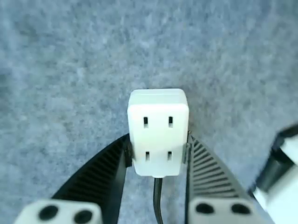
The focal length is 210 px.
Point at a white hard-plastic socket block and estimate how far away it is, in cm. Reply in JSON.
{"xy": [158, 107], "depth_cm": 10.3}
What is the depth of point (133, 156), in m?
0.123
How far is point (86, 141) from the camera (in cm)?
11.8
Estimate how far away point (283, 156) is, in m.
0.161
